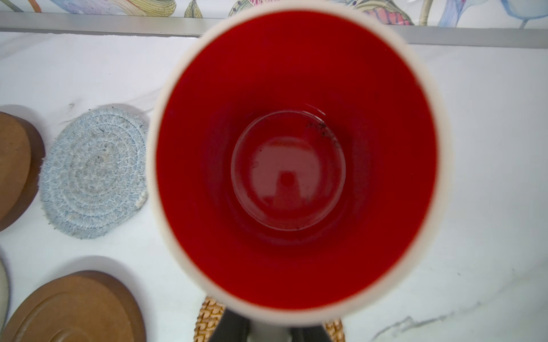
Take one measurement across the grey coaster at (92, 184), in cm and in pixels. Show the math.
Real span ≈ 10.5 cm
Opposite edges: (92, 111), (93, 238)
Span in pixels = √((93 − 92)² + (238 − 111)²) = 127 px
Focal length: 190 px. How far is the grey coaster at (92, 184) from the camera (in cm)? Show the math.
Depth = focal length × real span ÷ span in pixels = 190 × 10.5 ÷ 127 = 15.7 cm
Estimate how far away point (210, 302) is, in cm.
14.2
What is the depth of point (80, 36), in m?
0.202
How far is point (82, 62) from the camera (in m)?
0.195
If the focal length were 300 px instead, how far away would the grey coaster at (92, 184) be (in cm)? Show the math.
Depth = focal length × real span ÷ span in pixels = 300 × 10.5 ÷ 127 = 24.8 cm
